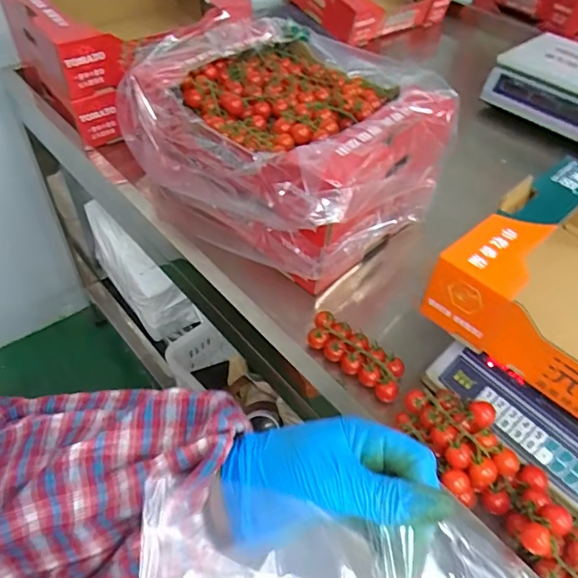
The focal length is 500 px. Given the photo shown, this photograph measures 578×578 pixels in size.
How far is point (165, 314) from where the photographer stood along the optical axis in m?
1.32

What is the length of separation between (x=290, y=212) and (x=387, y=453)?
0.42m

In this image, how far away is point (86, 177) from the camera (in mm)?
912

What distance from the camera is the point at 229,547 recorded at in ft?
0.78

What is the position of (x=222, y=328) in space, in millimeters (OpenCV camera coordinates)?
(-102, 60, 762)

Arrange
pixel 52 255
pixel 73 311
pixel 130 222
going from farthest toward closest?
pixel 73 311 → pixel 52 255 → pixel 130 222

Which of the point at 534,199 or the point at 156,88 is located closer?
the point at 534,199

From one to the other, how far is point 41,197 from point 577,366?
1.23 metres

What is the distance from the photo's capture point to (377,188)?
24.06 inches

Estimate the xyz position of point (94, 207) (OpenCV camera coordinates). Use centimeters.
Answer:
(-50.8, -21.2, 129.0)

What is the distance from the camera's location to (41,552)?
0.24 meters

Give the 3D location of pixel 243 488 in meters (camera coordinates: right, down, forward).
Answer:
(-0.022, 0.096, 0.239)

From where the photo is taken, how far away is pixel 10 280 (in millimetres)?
1437

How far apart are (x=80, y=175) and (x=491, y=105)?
884mm

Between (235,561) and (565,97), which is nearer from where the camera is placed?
(235,561)

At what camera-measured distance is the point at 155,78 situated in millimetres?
718

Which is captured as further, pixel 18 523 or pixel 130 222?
pixel 130 222

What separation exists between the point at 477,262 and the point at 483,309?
48 mm

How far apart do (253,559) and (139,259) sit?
1064mm

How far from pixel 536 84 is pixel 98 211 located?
1063mm

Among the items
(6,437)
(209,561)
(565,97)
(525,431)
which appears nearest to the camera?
(209,561)

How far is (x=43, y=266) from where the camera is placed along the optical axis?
4.660 feet

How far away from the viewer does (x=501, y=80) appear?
1.06m
